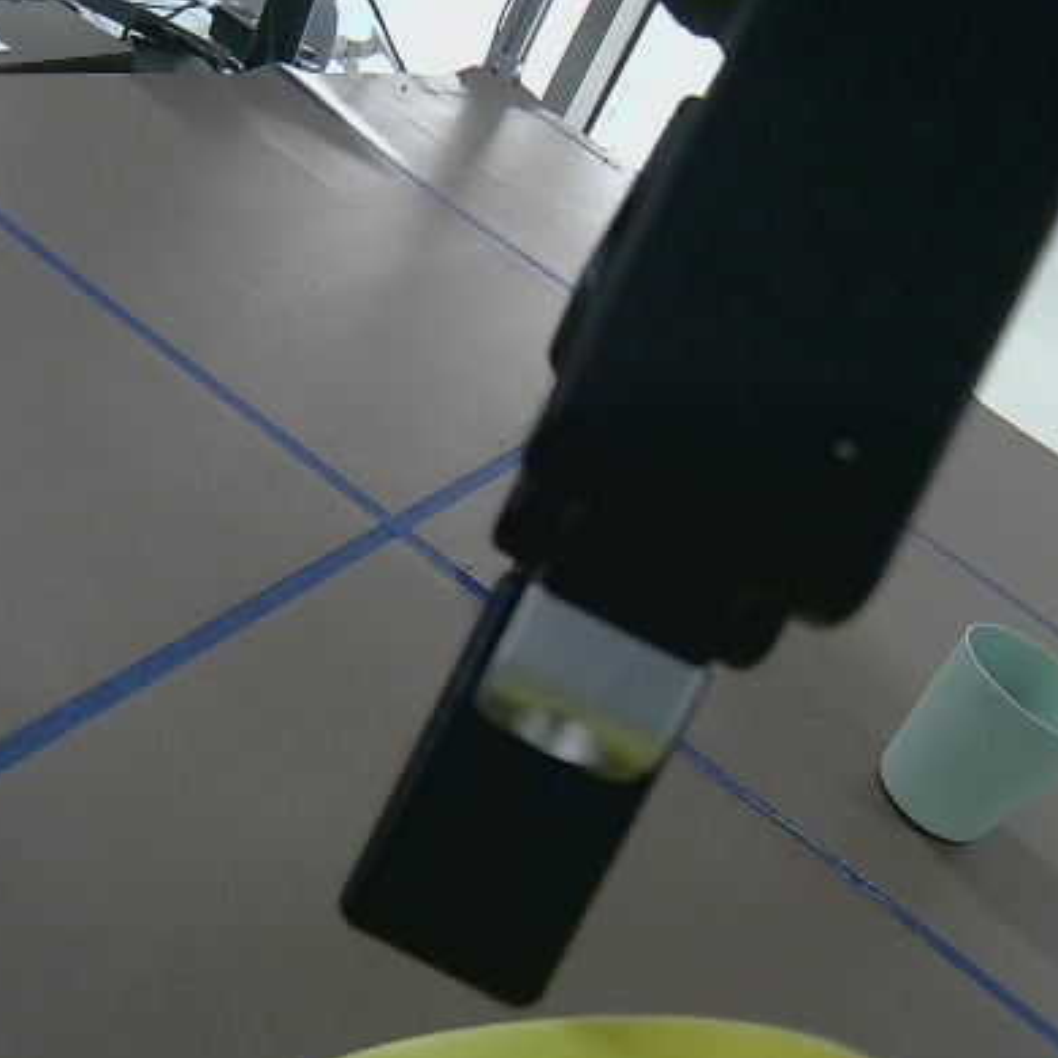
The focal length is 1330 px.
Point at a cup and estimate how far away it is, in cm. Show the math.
Pixel: (1005, 720)
Endpoints: (936, 834), (1057, 658)
Size in pixels = √((1057 - 936)² + (834 - 658)²) = 214 px
Actual size ≈ 9.8 cm
Distance from the camera = focal length · actual size / size in pixels = 1330 · 9.8 / 214 = 60.9 cm
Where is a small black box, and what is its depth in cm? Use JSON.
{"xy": [39, 31], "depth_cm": 103.9}
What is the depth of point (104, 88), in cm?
84.8
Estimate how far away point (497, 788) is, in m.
0.13
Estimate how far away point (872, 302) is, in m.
0.11
